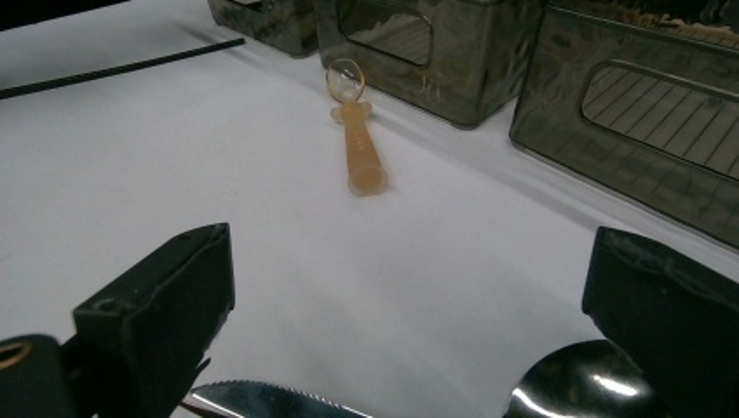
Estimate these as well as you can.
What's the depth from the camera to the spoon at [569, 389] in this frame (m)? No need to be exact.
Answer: Looks like 0.12 meters.
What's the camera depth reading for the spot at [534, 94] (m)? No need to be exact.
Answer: Its depth is about 0.20 meters.
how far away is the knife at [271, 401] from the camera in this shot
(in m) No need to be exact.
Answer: Roughly 0.13 meters from the viewpoint.
